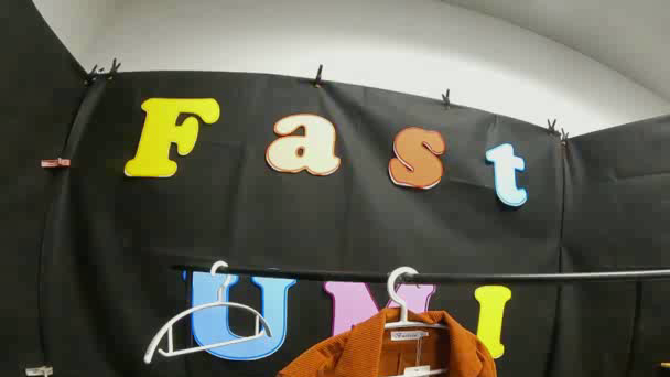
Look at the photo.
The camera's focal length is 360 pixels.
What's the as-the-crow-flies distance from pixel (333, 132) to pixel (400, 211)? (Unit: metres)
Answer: The distance is about 0.380 m.
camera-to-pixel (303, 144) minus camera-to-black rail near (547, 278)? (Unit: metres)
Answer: 0.754 m behind.
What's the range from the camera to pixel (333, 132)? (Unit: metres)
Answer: About 1.204 m from the camera.
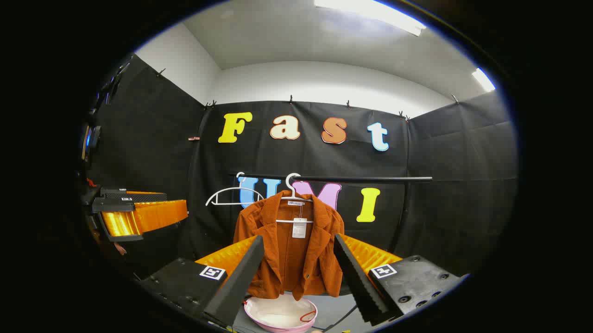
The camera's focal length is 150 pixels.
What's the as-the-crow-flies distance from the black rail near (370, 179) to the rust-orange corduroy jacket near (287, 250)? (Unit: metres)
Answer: The distance is about 0.425 m.
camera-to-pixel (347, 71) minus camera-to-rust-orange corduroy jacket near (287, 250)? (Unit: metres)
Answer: 1.054 m behind.
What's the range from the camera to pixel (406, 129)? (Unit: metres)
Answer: About 1.090 m from the camera.
